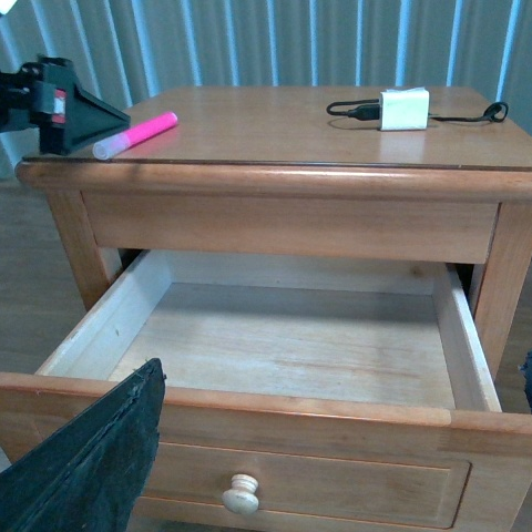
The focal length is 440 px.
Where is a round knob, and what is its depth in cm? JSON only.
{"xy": [239, 492], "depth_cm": 29.4}
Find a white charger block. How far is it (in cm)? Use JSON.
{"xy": [402, 109], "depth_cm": 45.1}
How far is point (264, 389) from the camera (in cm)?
42.2
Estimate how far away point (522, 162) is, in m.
0.365
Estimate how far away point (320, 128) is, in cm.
47.6
